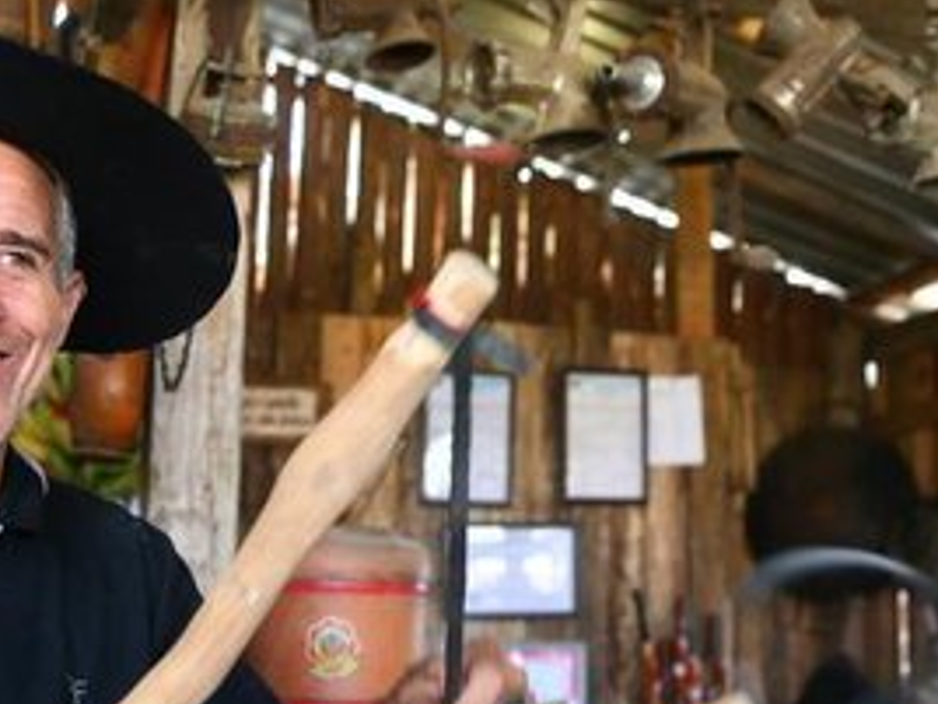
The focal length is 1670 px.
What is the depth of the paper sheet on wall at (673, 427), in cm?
694.5
